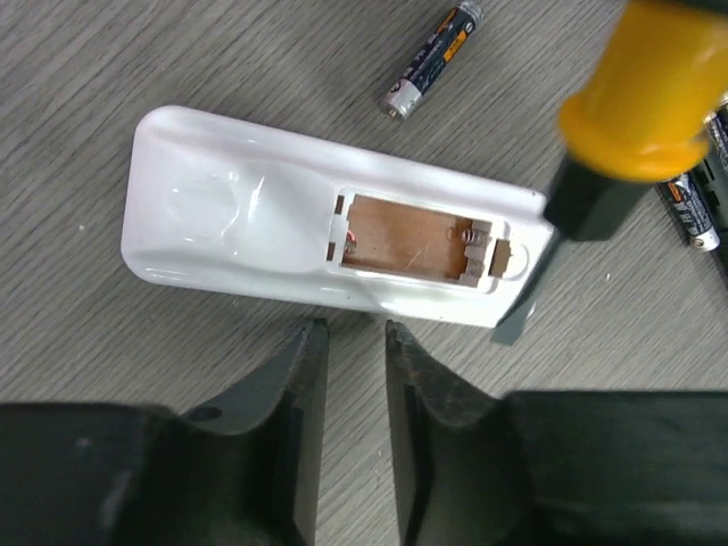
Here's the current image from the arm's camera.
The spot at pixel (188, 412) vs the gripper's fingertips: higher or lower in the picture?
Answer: lower
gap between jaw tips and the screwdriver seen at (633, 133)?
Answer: 10.8 cm
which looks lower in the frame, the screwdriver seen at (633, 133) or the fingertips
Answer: the fingertips
